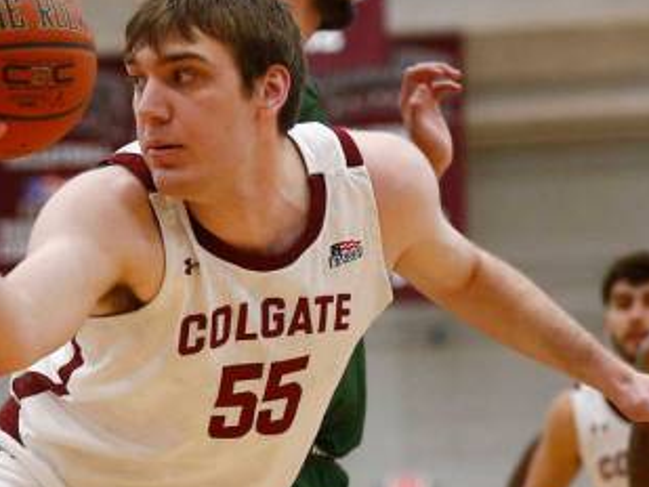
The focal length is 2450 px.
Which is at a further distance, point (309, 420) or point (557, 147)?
point (557, 147)

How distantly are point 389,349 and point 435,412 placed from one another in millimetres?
597

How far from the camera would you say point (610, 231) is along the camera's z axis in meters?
18.6

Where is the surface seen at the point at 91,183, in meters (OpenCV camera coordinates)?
(-0.39, -0.10, 4.12)

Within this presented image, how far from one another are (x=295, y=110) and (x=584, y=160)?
1450 cm

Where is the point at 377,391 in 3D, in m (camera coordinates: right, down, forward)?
(0.40, 1.14, 18.85)

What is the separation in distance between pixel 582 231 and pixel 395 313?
1558 mm

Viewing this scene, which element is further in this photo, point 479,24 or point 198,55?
point 479,24

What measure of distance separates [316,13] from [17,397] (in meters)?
1.32

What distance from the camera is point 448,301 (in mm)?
4732

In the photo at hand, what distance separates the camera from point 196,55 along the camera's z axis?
412 cm

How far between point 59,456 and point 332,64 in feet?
28.0

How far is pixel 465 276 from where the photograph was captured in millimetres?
4651

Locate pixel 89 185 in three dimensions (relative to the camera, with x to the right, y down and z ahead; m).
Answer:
(-0.40, -0.10, 4.12)

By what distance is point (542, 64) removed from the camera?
17.8 metres

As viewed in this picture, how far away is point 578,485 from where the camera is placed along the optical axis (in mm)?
18096

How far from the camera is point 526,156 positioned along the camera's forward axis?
61.9ft

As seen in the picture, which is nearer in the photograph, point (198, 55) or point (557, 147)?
point (198, 55)

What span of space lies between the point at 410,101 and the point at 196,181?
40.2 inches

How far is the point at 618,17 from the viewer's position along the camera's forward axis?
1622 cm

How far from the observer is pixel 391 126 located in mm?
14417
